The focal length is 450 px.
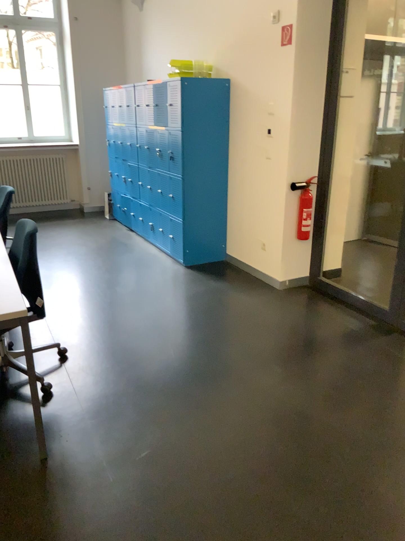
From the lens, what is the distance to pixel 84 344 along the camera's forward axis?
2.95 m

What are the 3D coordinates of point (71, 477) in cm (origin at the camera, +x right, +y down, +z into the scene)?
(-55, 89, 189)

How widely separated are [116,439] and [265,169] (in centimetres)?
254

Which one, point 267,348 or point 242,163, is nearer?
point 267,348

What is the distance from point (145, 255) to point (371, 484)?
335 centimetres

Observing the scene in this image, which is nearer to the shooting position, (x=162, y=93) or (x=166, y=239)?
(x=162, y=93)

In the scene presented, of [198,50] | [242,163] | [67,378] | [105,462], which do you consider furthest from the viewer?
[198,50]

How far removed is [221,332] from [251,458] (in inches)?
47.7

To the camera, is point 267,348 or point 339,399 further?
point 267,348

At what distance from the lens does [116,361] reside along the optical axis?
276 cm

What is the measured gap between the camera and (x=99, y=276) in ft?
13.6

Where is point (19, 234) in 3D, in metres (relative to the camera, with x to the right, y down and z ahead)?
(-1.05, -0.17, 2.59)

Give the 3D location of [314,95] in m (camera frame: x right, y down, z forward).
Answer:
(0.89, -1.33, 3.54)

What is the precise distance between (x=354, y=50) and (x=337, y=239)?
1582mm

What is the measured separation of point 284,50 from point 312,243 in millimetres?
1570

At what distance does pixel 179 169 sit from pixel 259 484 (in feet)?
9.80

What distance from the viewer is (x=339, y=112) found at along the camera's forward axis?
373 centimetres

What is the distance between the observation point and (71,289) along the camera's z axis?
3854 mm

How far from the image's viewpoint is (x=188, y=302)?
3609 millimetres

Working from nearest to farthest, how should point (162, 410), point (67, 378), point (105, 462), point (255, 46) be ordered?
point (105, 462), point (162, 410), point (67, 378), point (255, 46)

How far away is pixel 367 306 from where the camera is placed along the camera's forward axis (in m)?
3.42

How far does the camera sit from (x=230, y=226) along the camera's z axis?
451cm

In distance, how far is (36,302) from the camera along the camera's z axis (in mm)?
2135
